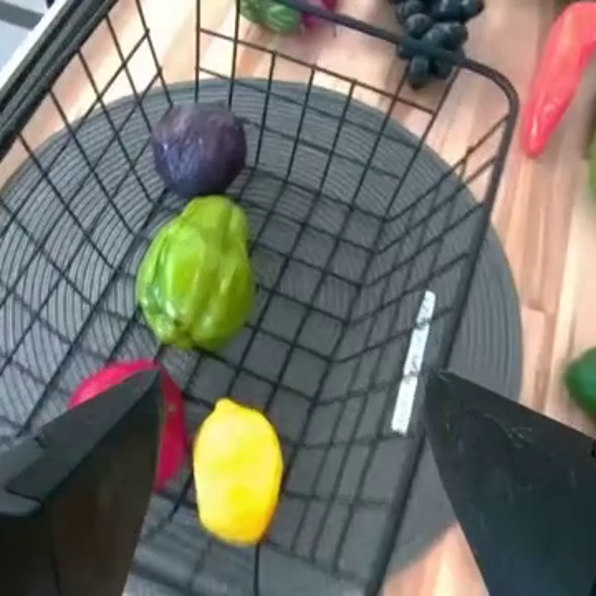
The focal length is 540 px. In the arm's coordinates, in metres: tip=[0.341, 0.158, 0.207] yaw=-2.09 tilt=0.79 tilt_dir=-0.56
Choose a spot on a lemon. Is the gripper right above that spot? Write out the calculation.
Lemon: pixel (239, 472)
Going straight down, the gripper lands at: (265, 489)
Error right in the image ≈ -0.013 m
Error up in the image ≈ 0.007 m
Image right, in the arm's axes = (cos(yaw), sin(yaw)) = (cos(-2.09), sin(-2.09)) = (-0.496, -0.868)
Image up, in the arm's axes = (-sin(yaw), cos(yaw)) = (0.868, -0.496)
Move = error right × image right + error up × image up = -0.013 × (-0.496, -0.868) + 0.007 × (0.868, -0.496) = (0.013, 0.008) m
Target = tip + move = (0.341, 0.158) + (0.013, 0.008) = (0.354, 0.166) m
Length of the move = √(0.013² + 0.008²) = 0.015 m
Lined up (within 0.02 m)? 0.015 < 0.02, so yes
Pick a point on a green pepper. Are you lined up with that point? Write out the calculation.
Green pepper: pixel (199, 275)
Going straight down, the gripper lands at: (265, 489)
Error right in the image ≈ -0.035 m
Error up in the image ≈ 0.106 m
Image right, in the arm's axes = (cos(yaw), sin(yaw)) = (cos(-2.09), sin(-2.09)) = (-0.496, -0.868)
Image up, in the arm's axes = (-sin(yaw), cos(yaw)) = (0.868, -0.496)
Move = error right × image right + error up × image up = -0.035 × (-0.496, -0.868) + 0.106 × (0.868, -0.496) = (0.109, -0.022) m
Target = tip + move = (0.341, 0.158) + (0.109, -0.022) = (0.450, 0.136) m
Length of the move = √(0.109² + (-0.022)²) = 0.111 m
Lined up (within 0.02 m)? 0.111 ≥ 0.02, so no
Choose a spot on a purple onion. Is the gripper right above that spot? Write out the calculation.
Purple onion: pixel (199, 148)
Going straight down, the gripper lands at: (265, 489)
Error right in the image ≈ -0.040 m
Error up in the image ≈ 0.197 m
Image right, in the arm's axes = (cos(yaw), sin(yaw)) = (cos(-2.09), sin(-2.09)) = (-0.496, -0.868)
Image up, in the arm's axes = (-sin(yaw), cos(yaw)) = (0.868, -0.496)
Move = error right × image right + error up × image up = -0.040 × (-0.496, -0.868) + 0.197 × (0.868, -0.496) = (0.191, -0.063) m
Target = tip + move = (0.341, 0.158) + (0.191, -0.063) = (0.532, 0.095) m
Length of the move = √(0.191² + (-0.063)²) = 0.201 m
Lined up (within 0.02 m)? 0.201 ≥ 0.02, so no
